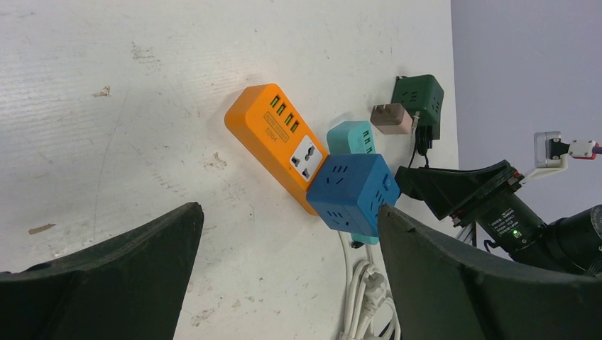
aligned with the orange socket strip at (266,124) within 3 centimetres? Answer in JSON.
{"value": false}
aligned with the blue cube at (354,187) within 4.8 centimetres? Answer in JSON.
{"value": false}
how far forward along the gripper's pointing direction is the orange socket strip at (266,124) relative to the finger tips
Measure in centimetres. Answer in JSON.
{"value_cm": 11.6}
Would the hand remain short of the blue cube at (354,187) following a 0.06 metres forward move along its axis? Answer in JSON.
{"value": true}
